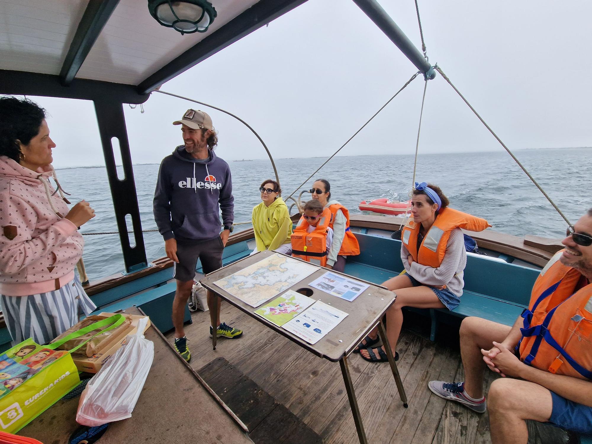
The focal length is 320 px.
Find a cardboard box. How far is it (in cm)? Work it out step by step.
Position in the image: (107, 349)
Endpoints: (78, 370), (146, 316)
Apparent size = sqrt((146 - 78)^2 + (370 - 316)^2) = 87 px
Actual size ≈ 28.0 cm
Distance = focal length * actual size / apparent size = 320 * 28.0 / 87 = 103.0 cm
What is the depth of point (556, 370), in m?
1.097
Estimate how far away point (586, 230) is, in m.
1.063
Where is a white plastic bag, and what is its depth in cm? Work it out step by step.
Position in the image: (117, 382)
Endpoints: (87, 425), (146, 319)
Apparent size = sqrt((146 - 87)^2 + (425 - 319)^2) = 121 px
Actual size ≈ 36.3 cm
Distance = focal length * actual size / apparent size = 320 * 36.3 / 121 = 96.0 cm
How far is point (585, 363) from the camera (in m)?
1.049
